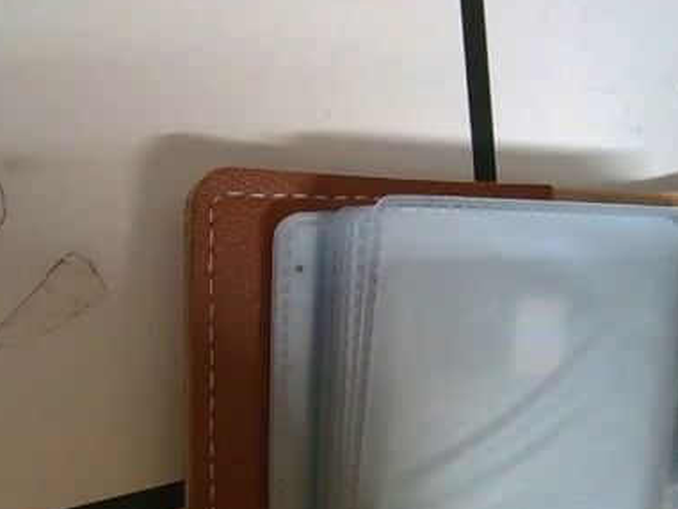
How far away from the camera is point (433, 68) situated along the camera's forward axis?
10.6 cm

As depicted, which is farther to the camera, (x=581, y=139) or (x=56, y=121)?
(x=581, y=139)

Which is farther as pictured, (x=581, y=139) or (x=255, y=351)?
(x=581, y=139)

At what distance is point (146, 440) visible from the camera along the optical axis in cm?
9.1

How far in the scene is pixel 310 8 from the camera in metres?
0.098

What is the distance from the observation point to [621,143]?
0.121 meters

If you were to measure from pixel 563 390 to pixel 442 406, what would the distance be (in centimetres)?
2.0

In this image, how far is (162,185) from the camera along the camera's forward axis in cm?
9.1

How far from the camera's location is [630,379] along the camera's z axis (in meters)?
0.106

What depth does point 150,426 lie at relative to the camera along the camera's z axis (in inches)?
3.61

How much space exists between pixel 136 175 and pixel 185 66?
1.5 centimetres

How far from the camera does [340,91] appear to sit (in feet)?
0.330

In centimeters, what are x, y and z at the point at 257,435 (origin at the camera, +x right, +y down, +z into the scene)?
(-1.0, 2.3, 8.7)

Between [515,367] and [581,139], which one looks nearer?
[515,367]

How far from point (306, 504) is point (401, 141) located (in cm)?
5.3

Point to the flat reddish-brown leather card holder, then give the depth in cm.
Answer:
(226, 429), 8.5 cm

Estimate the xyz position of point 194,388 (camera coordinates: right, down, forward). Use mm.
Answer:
(-18, 17, 85)
